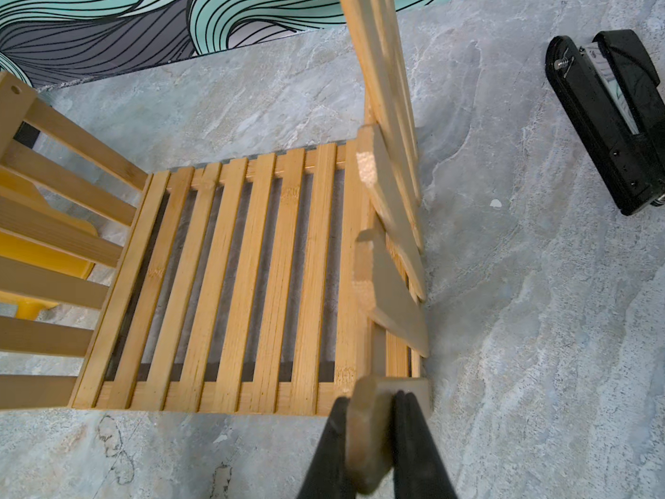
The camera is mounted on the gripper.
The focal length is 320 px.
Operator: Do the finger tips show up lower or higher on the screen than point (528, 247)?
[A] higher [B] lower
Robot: B
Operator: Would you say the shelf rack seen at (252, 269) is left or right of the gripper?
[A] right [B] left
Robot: B
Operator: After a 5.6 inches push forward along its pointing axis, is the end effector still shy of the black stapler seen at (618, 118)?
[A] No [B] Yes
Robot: B
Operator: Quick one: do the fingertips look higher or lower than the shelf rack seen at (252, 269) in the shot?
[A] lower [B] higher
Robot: A
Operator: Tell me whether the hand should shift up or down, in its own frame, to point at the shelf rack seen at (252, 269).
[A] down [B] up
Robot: A
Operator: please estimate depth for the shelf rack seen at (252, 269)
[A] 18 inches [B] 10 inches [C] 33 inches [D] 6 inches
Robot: B
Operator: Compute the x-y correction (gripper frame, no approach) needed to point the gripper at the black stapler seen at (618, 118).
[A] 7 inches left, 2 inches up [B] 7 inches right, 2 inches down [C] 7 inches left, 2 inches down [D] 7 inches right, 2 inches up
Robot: D
